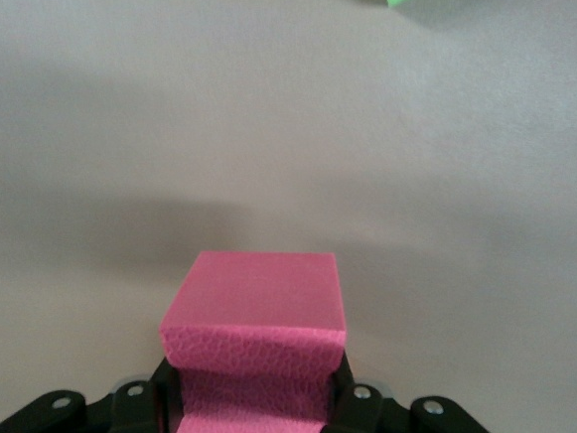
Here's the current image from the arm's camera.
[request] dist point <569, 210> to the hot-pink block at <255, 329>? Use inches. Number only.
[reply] 11.5
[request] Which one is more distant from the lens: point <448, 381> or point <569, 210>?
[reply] point <448, 381>
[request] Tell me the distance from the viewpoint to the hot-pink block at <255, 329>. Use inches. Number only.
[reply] 4.6
